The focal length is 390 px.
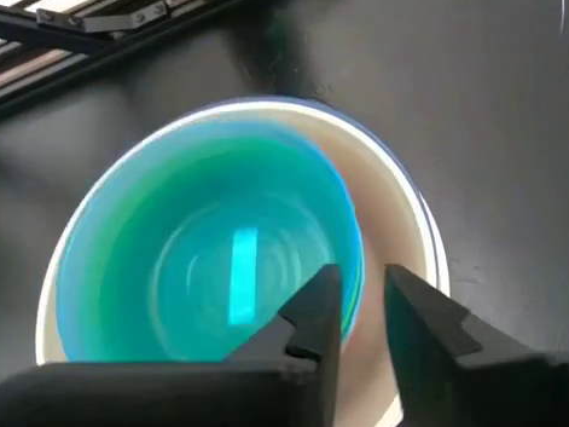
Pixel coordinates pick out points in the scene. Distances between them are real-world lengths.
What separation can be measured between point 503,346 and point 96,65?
1.476 ft

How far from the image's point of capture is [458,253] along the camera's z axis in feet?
0.854

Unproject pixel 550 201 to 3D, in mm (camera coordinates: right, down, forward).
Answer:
(184, -8, 254)

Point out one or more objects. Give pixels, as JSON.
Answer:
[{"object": "teal bowl", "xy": [209, 261]}]

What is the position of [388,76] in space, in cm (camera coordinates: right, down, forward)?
(8.8, -11.5, 32.3)

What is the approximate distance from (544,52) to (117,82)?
0.389 meters

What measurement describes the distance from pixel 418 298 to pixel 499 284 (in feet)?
0.677

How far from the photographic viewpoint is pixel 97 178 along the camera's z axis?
373mm

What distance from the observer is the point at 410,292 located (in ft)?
0.266

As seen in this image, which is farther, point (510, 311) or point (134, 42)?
point (134, 42)

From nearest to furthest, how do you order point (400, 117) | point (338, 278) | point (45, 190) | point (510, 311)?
point (338, 278) → point (510, 311) → point (400, 117) → point (45, 190)

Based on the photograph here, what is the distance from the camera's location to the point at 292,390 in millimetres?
39

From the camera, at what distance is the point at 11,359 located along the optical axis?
13.15 inches

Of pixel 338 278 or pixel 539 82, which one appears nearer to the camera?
pixel 338 278

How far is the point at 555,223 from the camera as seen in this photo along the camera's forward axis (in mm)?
249

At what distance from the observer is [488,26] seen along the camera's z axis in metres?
0.315

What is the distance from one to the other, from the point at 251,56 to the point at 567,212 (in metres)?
0.293

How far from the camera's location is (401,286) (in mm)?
84
